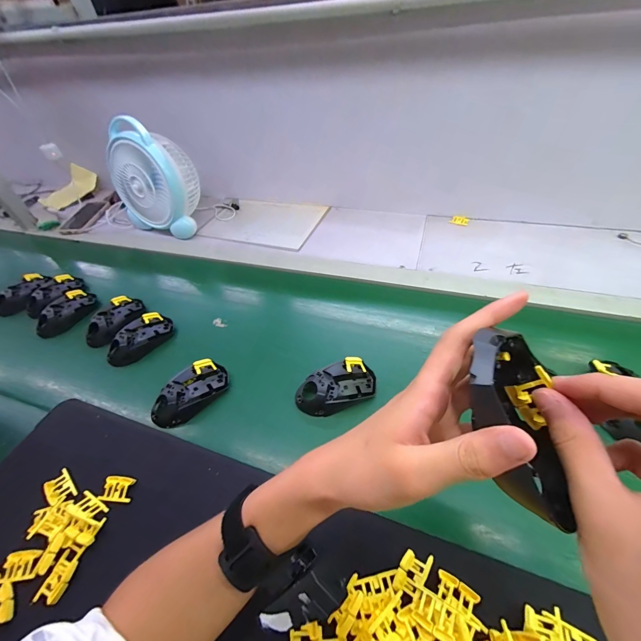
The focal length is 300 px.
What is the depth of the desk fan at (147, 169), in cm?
76.1
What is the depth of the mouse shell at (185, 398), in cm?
45.3
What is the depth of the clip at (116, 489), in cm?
36.7
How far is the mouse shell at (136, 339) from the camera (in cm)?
53.5
